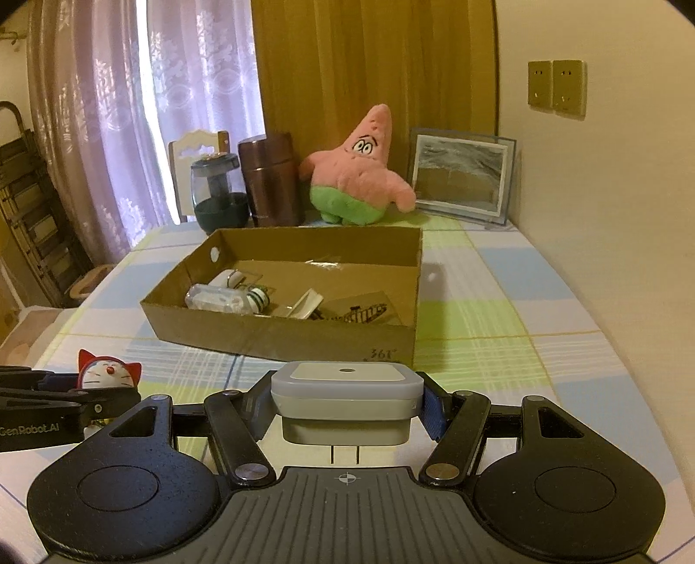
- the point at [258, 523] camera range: 4.2 cm
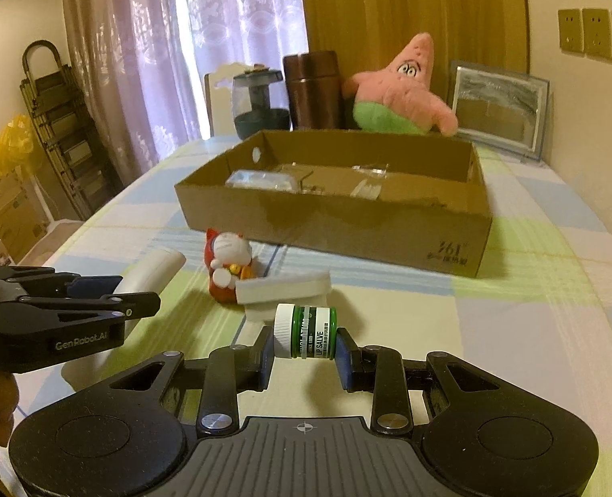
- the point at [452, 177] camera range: 38.9 cm
